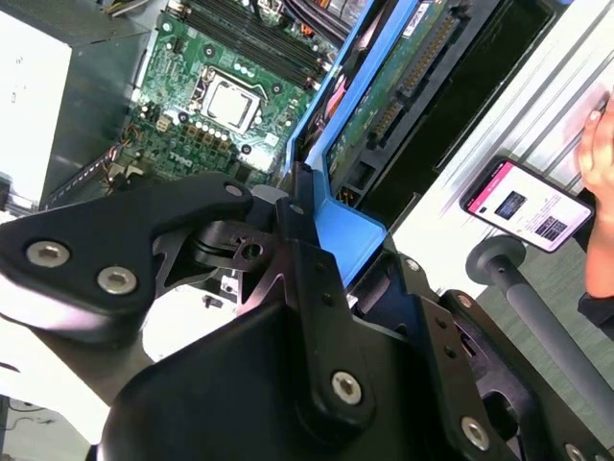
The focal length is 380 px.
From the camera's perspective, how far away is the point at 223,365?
0.214 ft

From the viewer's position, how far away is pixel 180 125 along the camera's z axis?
1.354 ft

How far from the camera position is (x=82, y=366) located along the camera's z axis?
6.3cm

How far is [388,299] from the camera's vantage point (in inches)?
4.65

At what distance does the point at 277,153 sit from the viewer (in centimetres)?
42.9

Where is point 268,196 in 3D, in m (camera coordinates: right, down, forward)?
(-0.012, -0.010, 0.125)

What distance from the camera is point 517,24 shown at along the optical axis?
105mm

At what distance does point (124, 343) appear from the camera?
0.07 m

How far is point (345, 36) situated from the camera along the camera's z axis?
0.30m

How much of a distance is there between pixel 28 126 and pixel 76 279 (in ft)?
0.90

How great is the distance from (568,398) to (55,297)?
2578 millimetres

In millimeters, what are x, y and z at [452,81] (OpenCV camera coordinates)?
(44, -44, 113)

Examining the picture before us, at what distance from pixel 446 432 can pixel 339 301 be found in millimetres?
32

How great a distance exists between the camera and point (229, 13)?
35.3cm

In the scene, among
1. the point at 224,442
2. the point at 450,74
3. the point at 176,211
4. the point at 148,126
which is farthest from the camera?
the point at 148,126

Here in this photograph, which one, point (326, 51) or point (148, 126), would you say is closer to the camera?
point (326, 51)

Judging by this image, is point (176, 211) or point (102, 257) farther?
point (176, 211)

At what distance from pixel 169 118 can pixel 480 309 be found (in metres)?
0.38

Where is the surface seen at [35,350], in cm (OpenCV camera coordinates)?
(-4.7, 2.1, 6.4)

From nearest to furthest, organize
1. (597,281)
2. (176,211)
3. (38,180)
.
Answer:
(176,211) < (38,180) < (597,281)

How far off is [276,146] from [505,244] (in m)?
0.33

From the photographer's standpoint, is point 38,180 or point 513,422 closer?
point 513,422

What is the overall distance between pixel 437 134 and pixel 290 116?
1.010 ft
